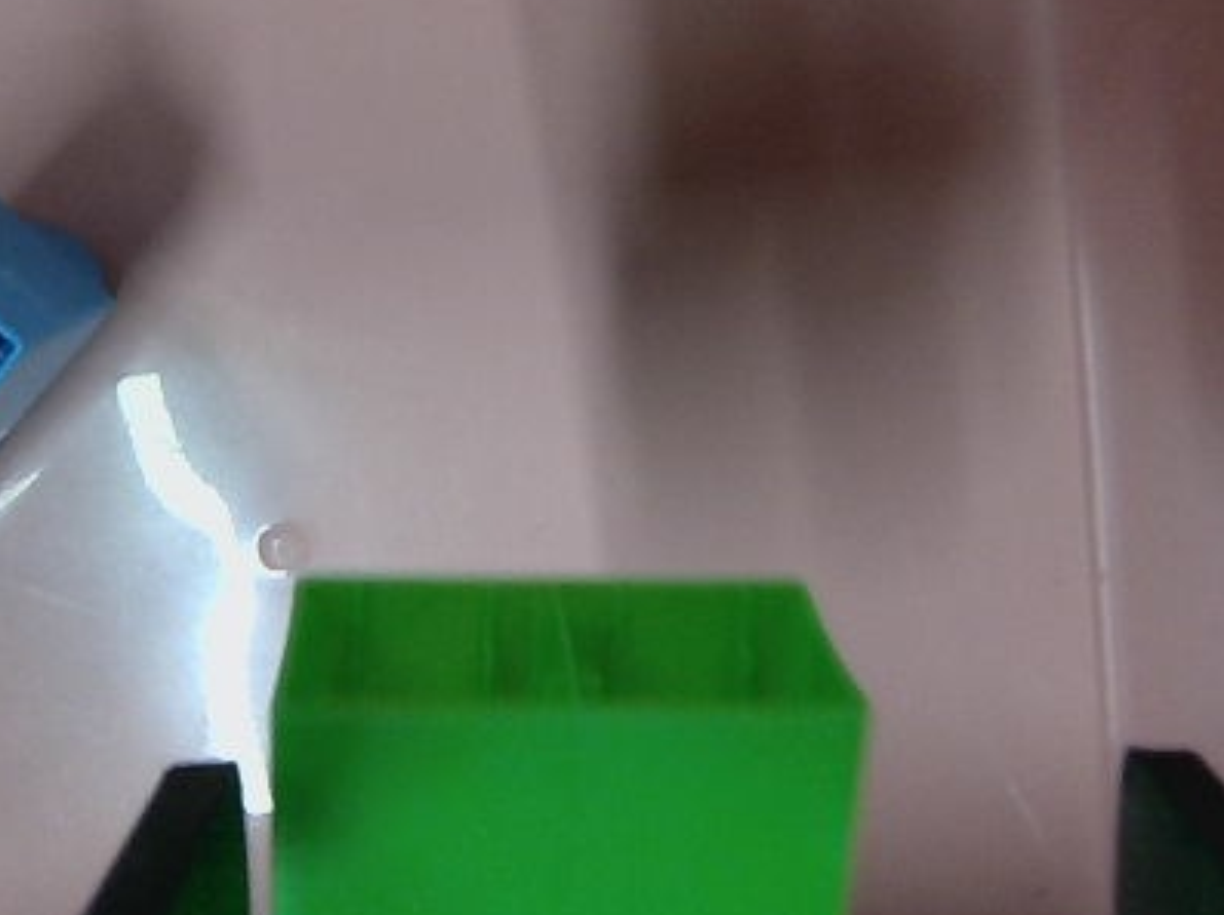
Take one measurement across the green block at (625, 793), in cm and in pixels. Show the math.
True span ≈ 5.9 cm
Opposite edges: (275, 793), (858, 793)
Span in the image = 858 − 275 = 583 px
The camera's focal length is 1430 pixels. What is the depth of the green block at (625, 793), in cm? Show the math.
Depth = focal length × true span ÷ span in the image = 1430 × 5.9 ÷ 583 = 14.5 cm
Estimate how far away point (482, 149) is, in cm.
26.2
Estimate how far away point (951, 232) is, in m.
0.262
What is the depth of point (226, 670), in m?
0.279
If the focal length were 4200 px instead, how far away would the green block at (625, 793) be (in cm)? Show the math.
Depth = focal length × true span ÷ span in the image = 4200 × 5.9 ÷ 583 = 42.5 cm
